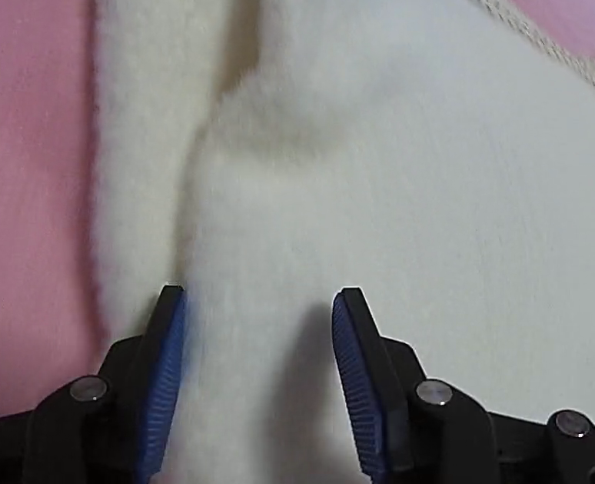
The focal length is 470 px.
If you measured straight from the white sweater at column 413, row 162 to pixel column 211, row 452 with a ruler, what would you get? Answer in a sentence.
Answer: The distance is about 12.6 centimetres.
I need to know: is pixel column 412, row 81 over 40 centimetres from the camera? Write 1 for yes and 0 for no.
Answer: 0
Can you tell how far the white sweater at column 413, row 162 is from the camera? Tell me briefly.
Answer: 17.8 centimetres or so.
